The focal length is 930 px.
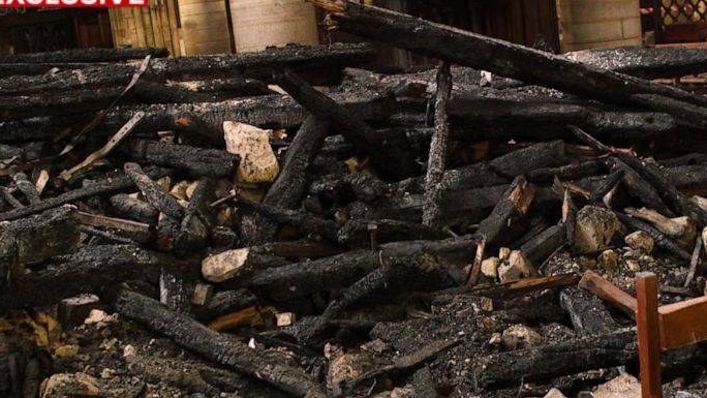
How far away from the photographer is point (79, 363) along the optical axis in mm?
5042

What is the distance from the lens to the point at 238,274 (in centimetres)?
575

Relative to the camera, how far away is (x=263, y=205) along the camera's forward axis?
640 centimetres

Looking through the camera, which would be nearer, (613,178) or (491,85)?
(613,178)

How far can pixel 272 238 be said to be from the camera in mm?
6270

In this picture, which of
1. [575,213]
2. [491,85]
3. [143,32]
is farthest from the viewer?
[143,32]

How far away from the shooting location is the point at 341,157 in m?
7.46

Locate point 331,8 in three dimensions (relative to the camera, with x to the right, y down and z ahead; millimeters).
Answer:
(-159, -1381, 6774)

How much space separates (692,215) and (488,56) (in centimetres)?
195

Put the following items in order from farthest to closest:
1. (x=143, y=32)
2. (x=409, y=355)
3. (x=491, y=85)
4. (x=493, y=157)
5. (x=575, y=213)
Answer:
(x=143, y=32) → (x=491, y=85) → (x=493, y=157) → (x=575, y=213) → (x=409, y=355)

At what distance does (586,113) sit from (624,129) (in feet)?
1.12

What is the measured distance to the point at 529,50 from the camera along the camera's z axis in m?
7.36

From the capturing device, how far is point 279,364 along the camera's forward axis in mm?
4952

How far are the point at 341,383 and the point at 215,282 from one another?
1310 millimetres

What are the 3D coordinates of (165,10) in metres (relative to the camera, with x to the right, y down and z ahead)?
(-4.85, -4.88, 24.47)

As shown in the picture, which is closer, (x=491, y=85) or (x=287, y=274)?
(x=287, y=274)

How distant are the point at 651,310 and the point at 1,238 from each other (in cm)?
371

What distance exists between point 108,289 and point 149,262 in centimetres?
29

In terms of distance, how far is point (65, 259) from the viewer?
5582mm

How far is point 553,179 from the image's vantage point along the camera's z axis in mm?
6921

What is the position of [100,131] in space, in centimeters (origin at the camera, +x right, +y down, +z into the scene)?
(-209, -56, 784)

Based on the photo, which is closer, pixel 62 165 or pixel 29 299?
pixel 29 299

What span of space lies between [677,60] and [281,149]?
417 centimetres
